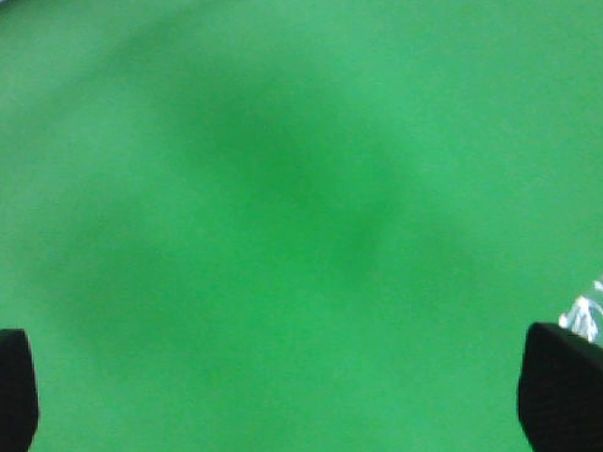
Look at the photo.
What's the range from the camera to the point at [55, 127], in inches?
9.9 inches
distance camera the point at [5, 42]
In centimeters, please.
25.2 centimeters
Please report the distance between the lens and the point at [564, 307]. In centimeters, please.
28.0 centimeters
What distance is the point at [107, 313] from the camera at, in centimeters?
24.8 centimeters
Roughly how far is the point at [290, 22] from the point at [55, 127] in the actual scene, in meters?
0.112 meters
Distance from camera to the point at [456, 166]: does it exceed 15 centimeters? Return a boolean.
true
